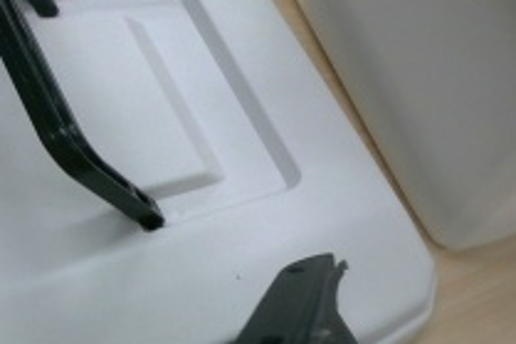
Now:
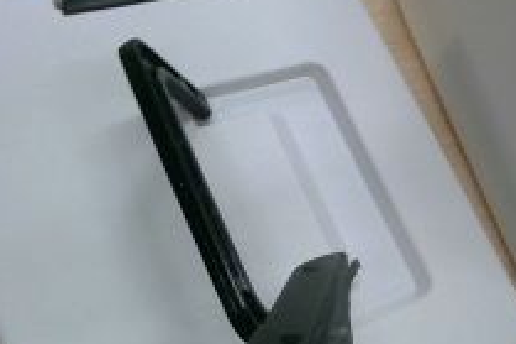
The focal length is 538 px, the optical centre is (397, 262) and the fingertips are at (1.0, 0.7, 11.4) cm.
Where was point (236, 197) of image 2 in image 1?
[83, 87]
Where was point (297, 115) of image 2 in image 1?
[158, 25]
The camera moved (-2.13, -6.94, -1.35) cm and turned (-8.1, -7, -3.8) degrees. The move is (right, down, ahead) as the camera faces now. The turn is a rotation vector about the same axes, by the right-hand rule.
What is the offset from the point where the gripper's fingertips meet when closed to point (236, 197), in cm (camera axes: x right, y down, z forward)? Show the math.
Match in image 1: (83, 87)
Lens distortion: small
With the camera's turn undone = (83, 87) rotated by (8.1, 7, 3.8) degrees = (165, -7)
Disparity in y = -7 - 197 = -204 px
Pixels from centre = -7 - 262 = -269 px
Depth = (focal length * move down - pixels from centre * move ahead) / disparity = (538 * (-6.94) - (-269) * (-1.35)) / (-204) = (-3733.72 - 363.15) / (-204) = -4096.87 / (-204) = 20.1 cm
Right of the camera = (x - centre x) * depth / focal length = (236 - 397) * 20.1 / 538 = -6.0 cm
Down from the camera = (y - centre y) * depth / focal length = (197 - 262) * 20.1 / 538 = -2.4 cm
From the fingertips = (right, down, depth) - fingertips = (-6.0, -2.4, 20.1) - (1.0, 0.7, 11.4) = (-7.0, -3.1, 8.7) cm
Is that point where the fingertips would close? no
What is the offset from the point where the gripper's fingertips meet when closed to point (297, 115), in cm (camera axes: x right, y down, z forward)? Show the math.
Match in image 1: (158, 25)
Lens distortion: small
With the camera's turn undone = (158, 25) rotated by (8.1, 7, 3.8) degrees = (237, -73)
Disparity in y = -73 - 115 = -188 px
Pixels from centre = -73 - 262 = -335 px
Depth = (focal length * move down - pixels from centre * move ahead) / disparity = (538 * (-6.94) - (-335) * (-1.35)) / (-188) = (-3733.72 - 452.25) / (-188) = -4185.97 / (-188) = 22.3 cm
Right of the camera = (x - centre x) * depth / focal length = (297 - 397) * 22.3 / 538 = -4.1 cm
Down from the camera = (y - centre y) * depth / focal length = (115 - 262) * 22.3 / 538 = -6.1 cm
From the fingertips = (right, down, depth) - fingertips = (-4.1, -6.1, 22.3) - (1.0, 0.7, 11.4) = (-5.1, -6.8, 10.9) cm
Is that point where the fingertips would close? no
